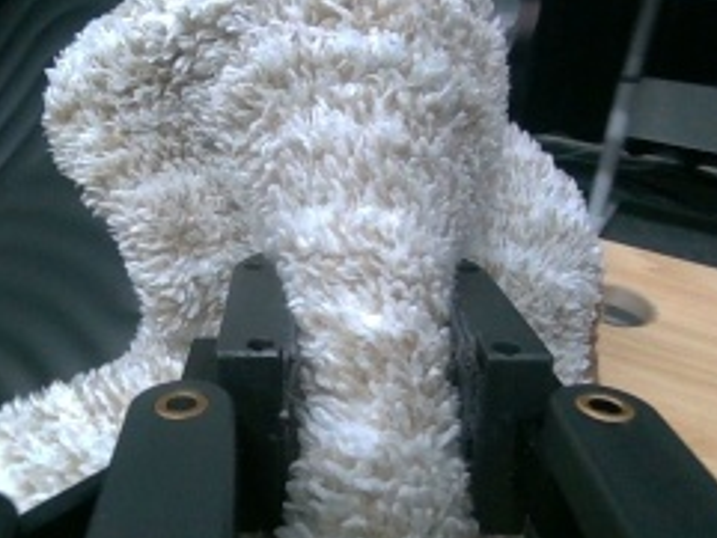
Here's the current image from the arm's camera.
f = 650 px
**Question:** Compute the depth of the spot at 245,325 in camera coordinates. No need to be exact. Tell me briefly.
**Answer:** Estimated at 0.08 metres.

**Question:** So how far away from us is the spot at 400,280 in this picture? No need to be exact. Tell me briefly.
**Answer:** Close to 0.09 metres.

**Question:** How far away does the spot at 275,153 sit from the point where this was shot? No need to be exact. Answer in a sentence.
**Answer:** I'd say 0.11 metres.

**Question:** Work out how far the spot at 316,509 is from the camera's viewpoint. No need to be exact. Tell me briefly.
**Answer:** Somewhere near 0.08 metres.

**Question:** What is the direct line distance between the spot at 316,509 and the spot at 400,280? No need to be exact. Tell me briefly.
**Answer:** Roughly 0.03 metres.

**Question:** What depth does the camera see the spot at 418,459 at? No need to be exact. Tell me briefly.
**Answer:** Maybe 0.08 metres.

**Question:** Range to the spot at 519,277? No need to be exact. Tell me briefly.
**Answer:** About 0.13 metres from the camera.

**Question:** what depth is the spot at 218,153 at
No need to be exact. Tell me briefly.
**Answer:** Somewhere near 0.12 metres.

